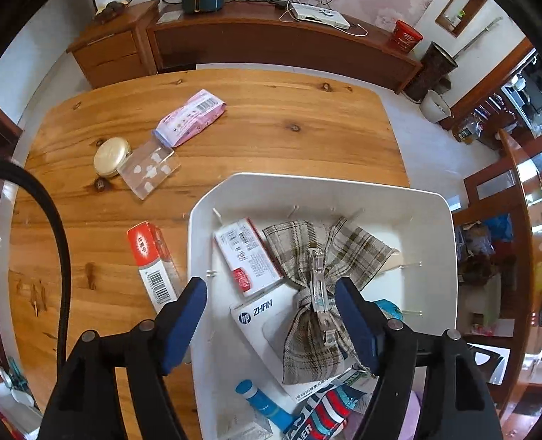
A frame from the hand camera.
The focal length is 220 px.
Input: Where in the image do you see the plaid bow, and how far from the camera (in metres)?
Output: column 318, row 289, 0.168 m
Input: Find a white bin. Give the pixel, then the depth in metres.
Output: column 450, row 271, 0.167 m
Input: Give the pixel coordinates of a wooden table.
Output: column 268, row 128
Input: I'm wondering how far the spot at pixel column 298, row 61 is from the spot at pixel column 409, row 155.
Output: Roughly 0.931 m in a straight line.
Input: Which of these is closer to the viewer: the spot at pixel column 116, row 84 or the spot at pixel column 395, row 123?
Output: Closer: the spot at pixel column 116, row 84
